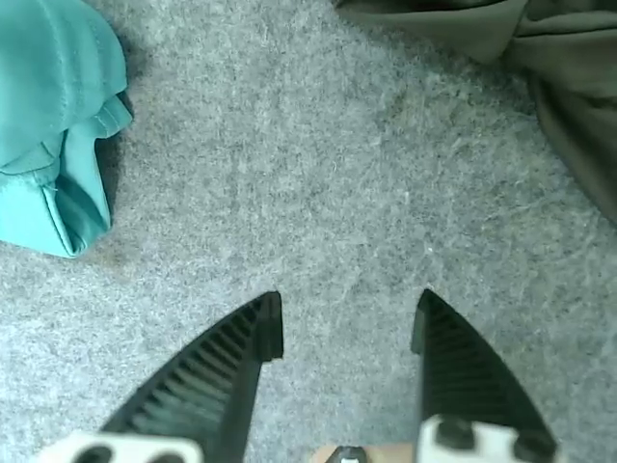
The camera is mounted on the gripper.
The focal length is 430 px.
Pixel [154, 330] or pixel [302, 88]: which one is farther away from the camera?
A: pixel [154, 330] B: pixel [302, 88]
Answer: A
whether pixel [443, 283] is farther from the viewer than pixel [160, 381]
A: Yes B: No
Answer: A
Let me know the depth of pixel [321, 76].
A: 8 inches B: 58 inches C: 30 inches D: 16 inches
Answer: A
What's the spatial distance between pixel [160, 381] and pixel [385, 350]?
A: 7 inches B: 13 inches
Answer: A
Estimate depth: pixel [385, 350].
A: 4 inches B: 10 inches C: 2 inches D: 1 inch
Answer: B
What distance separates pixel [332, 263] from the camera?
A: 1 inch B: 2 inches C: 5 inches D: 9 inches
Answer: D
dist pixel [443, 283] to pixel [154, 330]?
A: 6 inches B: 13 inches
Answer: A
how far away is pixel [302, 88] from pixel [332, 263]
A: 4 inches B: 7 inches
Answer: A
